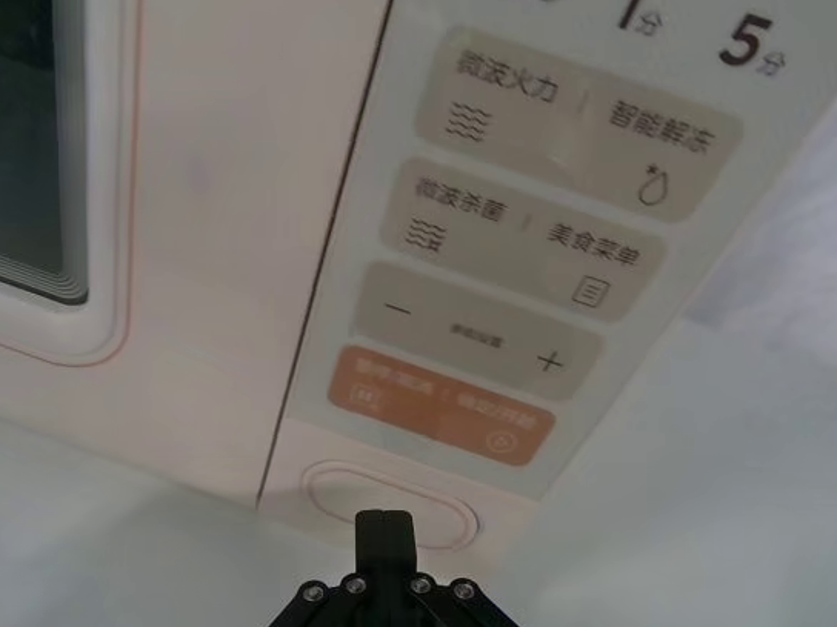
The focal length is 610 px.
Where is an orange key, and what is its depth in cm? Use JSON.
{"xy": [445, 408], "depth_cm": 16.1}
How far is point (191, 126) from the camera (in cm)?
13.4
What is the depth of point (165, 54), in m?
0.127
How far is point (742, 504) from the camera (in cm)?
30.0
